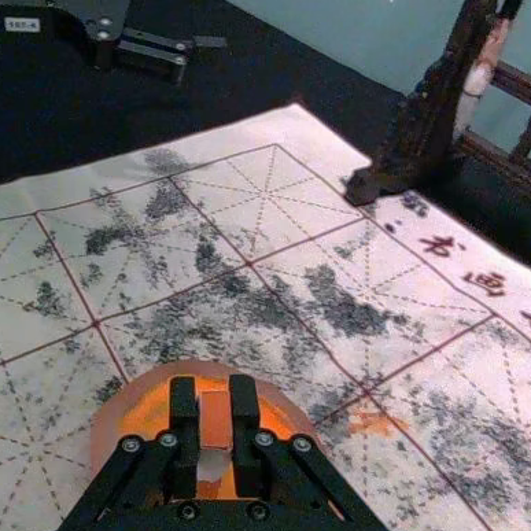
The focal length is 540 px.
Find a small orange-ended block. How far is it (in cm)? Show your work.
Position in the image: (214, 404)
Endpoints: (214, 390), (217, 447)
Size in the image = √((217 - 214)² + (447 - 390)²) = 57 px
True size ≈ 1.5 cm
Depth = focal length · true size / size in the image = 540 · 1.5 / 57 = 14.2 cm
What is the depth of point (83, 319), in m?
0.287
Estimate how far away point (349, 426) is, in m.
0.247
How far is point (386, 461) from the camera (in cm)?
23.5
